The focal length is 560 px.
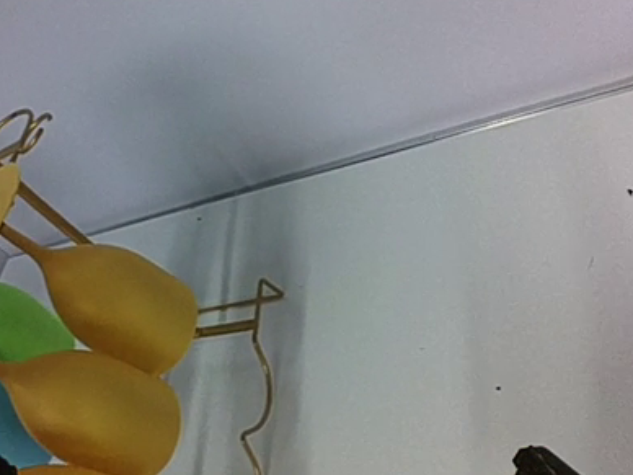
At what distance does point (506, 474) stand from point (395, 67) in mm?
421

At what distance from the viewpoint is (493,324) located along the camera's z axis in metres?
0.478

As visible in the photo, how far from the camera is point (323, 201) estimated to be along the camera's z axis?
664 mm

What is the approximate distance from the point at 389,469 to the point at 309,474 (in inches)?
2.97

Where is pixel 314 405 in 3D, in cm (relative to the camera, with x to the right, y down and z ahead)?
(-0.1, 15.8, 51.4)

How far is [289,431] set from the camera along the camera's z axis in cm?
50.9

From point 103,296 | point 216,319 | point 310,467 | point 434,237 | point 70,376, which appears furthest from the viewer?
point 216,319

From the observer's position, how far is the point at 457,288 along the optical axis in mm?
515

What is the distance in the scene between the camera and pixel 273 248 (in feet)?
2.156

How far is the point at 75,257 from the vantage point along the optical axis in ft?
1.133

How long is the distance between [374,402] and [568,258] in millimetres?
217

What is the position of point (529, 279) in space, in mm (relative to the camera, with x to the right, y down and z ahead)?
(193, 39, 485)

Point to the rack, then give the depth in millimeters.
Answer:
(263, 423), 525 millimeters

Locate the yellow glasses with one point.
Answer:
(92,415)

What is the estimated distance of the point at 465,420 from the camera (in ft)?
1.447

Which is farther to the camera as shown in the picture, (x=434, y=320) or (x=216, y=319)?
(x=216, y=319)

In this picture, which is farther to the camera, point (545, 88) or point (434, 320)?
point (545, 88)

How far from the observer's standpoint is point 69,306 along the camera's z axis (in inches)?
13.41

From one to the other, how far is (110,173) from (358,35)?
415mm
